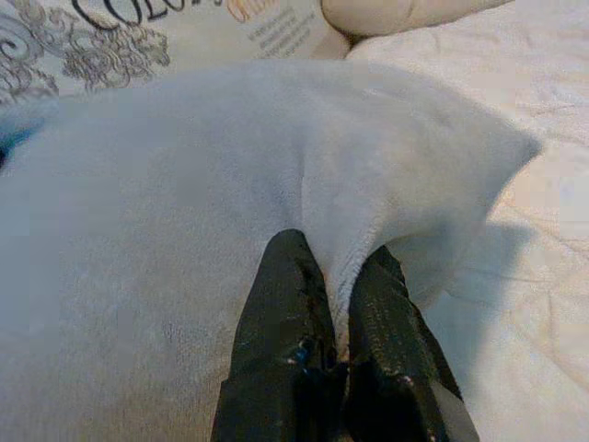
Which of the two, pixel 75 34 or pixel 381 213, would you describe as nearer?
pixel 381 213

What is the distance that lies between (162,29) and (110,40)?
9.1cm

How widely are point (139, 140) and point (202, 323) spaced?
80 mm

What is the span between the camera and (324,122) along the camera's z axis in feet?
0.405

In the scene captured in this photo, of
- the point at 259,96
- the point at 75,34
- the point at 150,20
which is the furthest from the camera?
the point at 150,20

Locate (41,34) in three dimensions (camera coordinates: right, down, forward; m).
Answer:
(-0.281, -0.206, 0.420)

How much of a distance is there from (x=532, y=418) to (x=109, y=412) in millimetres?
251

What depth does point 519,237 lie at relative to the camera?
333mm

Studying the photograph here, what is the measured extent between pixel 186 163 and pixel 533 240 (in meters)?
0.319

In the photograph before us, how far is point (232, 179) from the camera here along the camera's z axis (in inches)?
4.62

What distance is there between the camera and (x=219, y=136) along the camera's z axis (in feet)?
0.428

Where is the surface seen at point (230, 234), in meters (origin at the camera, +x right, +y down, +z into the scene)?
(-0.017, 0.004, 0.104)

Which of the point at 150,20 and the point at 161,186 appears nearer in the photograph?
the point at 161,186

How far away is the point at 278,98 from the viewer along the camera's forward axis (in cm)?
14.0

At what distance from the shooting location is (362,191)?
0.290ft

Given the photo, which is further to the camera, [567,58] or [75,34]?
[567,58]

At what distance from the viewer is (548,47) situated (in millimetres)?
646

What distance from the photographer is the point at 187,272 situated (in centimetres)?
9.7

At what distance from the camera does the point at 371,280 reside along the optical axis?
2.79 inches

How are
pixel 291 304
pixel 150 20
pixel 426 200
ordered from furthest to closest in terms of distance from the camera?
pixel 150 20 > pixel 426 200 > pixel 291 304

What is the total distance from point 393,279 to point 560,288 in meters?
0.282

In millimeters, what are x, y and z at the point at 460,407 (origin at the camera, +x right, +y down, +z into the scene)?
(26, 29, 57)

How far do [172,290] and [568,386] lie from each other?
25.8 cm
